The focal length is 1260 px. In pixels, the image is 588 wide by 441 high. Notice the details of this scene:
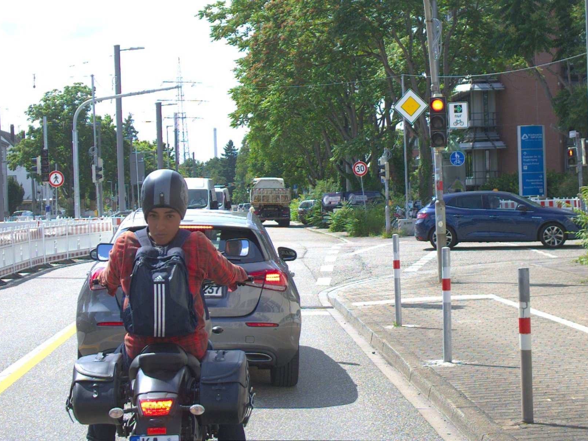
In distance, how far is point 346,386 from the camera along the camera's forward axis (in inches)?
414

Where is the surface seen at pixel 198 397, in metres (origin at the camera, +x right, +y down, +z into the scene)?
(-0.43, 0.79, 5.63)

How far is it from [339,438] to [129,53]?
50.1 metres

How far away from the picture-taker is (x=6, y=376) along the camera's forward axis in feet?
36.2

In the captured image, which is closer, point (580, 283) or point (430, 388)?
point (430, 388)

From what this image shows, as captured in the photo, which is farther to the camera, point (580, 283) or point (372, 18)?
point (372, 18)

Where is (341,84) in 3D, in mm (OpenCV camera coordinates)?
(2454, -6940, 64616)

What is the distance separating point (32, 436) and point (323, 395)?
2.64 m

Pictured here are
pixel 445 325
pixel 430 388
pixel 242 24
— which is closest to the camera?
pixel 430 388

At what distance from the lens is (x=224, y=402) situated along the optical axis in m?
5.52

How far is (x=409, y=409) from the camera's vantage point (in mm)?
9244

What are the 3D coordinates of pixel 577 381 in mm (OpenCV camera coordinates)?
(2156, 1214, 9610)

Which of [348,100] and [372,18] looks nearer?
[372,18]

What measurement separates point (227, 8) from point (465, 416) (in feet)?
220

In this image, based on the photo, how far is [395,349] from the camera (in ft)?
40.5

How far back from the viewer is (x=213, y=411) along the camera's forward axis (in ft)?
18.1

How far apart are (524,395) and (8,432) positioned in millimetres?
3610

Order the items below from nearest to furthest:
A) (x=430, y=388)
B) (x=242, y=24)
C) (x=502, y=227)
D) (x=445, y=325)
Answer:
(x=430, y=388) < (x=445, y=325) < (x=502, y=227) < (x=242, y=24)

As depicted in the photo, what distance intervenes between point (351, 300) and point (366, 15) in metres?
34.1

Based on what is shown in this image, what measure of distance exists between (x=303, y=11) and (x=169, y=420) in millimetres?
49681

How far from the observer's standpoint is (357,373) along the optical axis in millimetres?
11059

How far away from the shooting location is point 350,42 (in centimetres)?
5254

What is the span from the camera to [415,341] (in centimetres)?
1278
